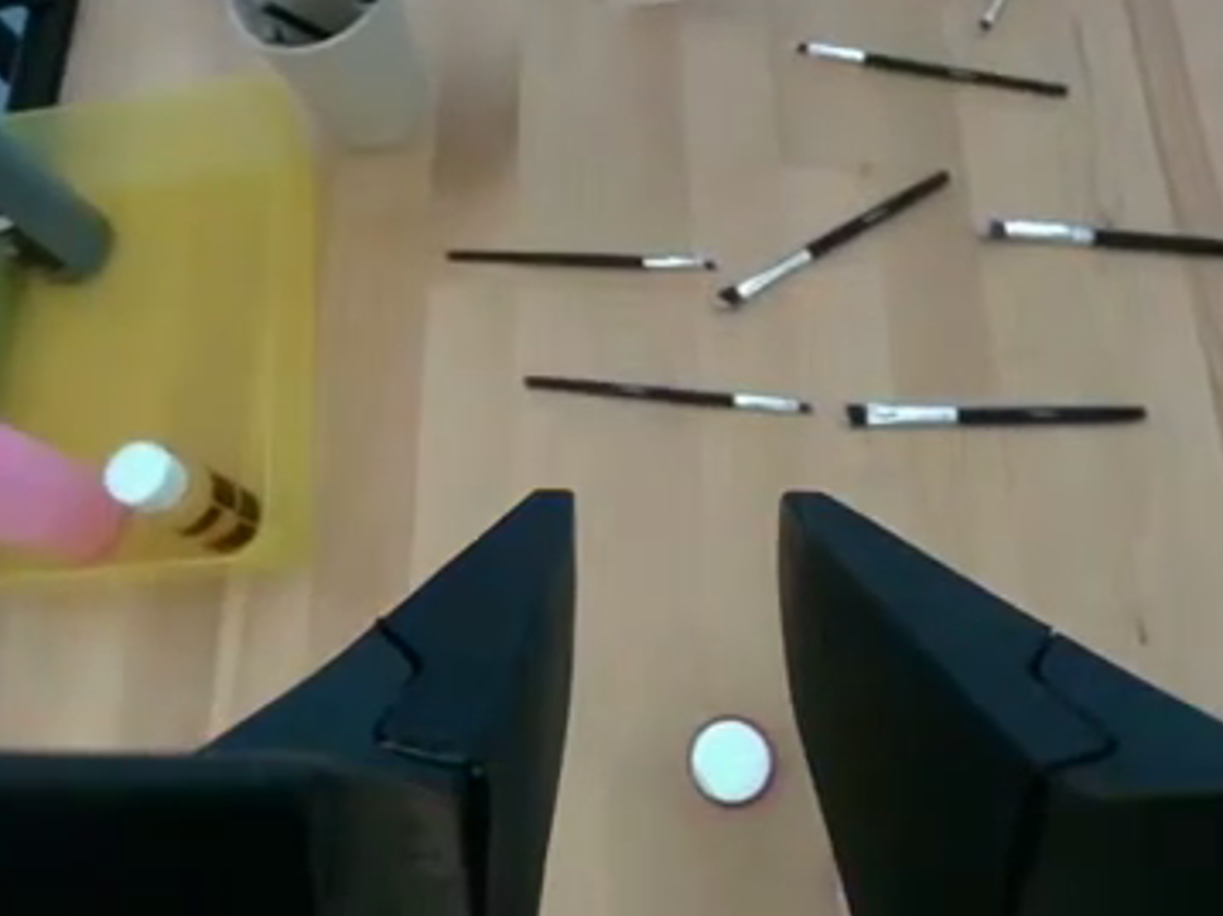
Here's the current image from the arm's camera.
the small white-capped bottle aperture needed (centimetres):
3
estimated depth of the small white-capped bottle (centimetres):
39
